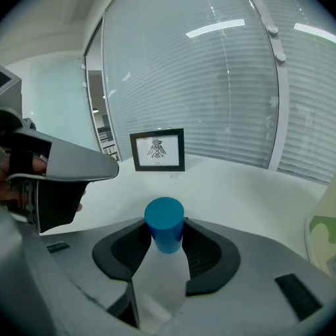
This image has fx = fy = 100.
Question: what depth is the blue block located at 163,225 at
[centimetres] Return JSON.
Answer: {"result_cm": 7.6}

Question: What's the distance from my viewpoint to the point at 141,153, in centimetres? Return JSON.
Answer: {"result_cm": 27.6}

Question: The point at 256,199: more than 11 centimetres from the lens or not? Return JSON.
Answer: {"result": true}

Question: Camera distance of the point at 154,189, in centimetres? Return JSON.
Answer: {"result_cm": 22.1}

